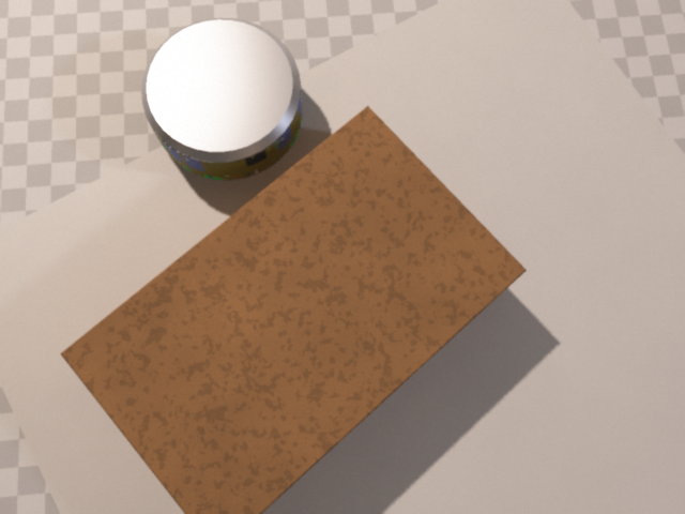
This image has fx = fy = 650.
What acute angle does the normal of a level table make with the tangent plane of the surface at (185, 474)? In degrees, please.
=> 90°
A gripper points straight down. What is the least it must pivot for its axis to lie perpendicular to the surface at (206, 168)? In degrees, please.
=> 90°
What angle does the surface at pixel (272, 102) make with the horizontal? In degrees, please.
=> 0°
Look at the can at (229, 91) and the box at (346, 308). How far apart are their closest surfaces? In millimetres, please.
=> 20 mm
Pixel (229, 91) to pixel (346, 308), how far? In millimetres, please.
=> 132 mm
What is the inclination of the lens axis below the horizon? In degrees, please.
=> 76°
